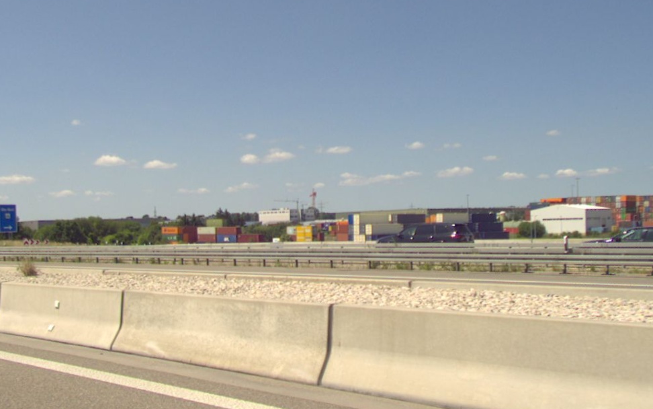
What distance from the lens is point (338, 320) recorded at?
21.9 ft

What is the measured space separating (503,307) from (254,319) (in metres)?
2.64

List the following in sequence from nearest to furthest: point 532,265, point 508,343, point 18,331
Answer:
point 508,343 < point 18,331 < point 532,265

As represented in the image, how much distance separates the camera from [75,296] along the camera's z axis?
374 inches

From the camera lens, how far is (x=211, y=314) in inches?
308

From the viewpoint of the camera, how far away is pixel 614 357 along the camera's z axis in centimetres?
525

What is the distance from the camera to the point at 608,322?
531 cm

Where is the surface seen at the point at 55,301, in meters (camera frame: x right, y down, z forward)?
(-4.13, 1.42, 9.84)

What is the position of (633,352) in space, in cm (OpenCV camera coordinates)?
(227, 108, 518)

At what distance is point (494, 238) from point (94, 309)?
1032 inches

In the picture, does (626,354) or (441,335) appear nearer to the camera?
(626,354)

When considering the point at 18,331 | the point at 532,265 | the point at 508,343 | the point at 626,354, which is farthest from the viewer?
the point at 532,265

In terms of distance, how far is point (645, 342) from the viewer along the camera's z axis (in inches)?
203

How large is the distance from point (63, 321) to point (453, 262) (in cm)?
1858

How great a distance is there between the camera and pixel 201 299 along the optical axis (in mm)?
7956

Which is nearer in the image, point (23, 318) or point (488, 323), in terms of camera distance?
point (488, 323)

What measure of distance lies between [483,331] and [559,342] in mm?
634

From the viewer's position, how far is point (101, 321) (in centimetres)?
910

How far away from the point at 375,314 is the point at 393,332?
0.82 ft

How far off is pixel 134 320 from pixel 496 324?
495 cm

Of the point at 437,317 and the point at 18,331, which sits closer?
the point at 437,317

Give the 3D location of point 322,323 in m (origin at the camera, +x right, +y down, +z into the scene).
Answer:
(-0.05, 1.19, 6.88)

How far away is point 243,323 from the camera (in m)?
7.49
